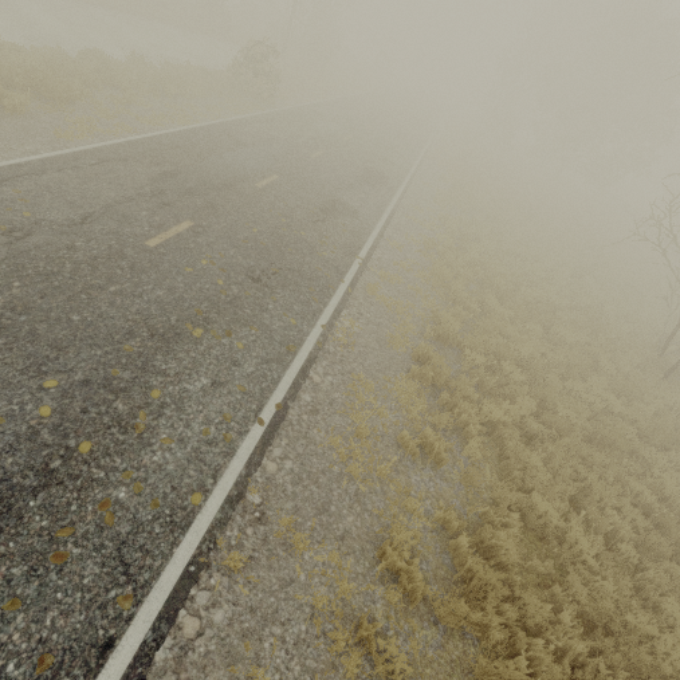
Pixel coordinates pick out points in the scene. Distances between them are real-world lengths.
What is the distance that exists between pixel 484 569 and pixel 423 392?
3264mm

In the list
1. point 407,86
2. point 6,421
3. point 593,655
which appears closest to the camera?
point 6,421

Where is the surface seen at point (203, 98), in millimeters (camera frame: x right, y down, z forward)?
(-5850, -10325, 17667)

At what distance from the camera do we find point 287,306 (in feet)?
28.0

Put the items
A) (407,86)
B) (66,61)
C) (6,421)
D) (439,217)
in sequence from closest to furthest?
(6,421) < (66,61) < (439,217) < (407,86)

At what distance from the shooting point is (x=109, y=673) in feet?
12.1

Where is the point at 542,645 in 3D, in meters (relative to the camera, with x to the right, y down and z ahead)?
(2.44, 3.68, 5.45)

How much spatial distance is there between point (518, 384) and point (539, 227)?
16.4m

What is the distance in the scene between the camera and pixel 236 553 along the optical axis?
474 cm

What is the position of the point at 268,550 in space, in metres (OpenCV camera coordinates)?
(-0.84, 2.46, 5.12)

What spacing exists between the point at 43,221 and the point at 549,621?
1017cm

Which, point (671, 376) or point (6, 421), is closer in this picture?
point (6, 421)

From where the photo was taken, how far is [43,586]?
3849mm

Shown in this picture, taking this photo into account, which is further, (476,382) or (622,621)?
(476,382)

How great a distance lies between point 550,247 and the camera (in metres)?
20.5

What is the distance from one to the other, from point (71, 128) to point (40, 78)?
2.13 meters

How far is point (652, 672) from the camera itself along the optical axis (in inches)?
231

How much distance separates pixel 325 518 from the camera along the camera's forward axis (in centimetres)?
572

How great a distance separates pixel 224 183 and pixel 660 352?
14483 millimetres

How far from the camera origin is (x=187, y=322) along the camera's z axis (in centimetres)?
697

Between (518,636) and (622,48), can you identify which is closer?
(518,636)

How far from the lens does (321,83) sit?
30148 mm

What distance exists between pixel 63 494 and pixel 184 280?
167 inches
